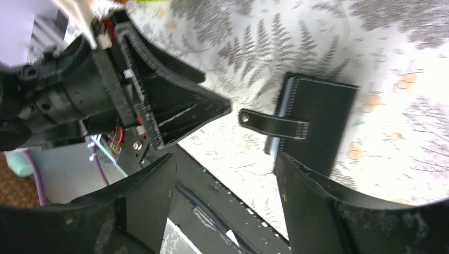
**Question:** Suppose you drive the end effector forward by 5 cm. Would you still come up short of the card holder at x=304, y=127?
**Answer:** yep

**Question:** lateral offset of the card holder from the gripper fingers? Measure in cm. A rough figure will do. Tell me briefly.
**Answer:** Estimate: 8 cm right.

